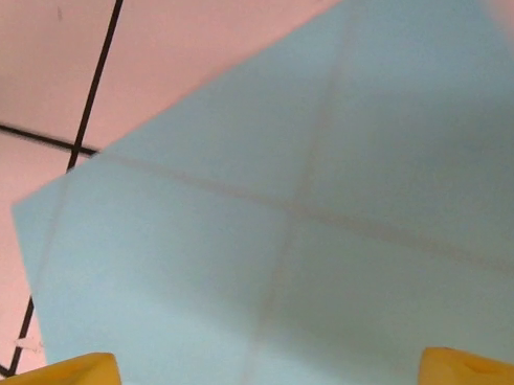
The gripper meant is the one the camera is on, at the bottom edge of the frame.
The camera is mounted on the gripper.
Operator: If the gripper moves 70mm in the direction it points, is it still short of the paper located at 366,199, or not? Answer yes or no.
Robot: no
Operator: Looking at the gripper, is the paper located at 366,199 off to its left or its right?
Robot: right
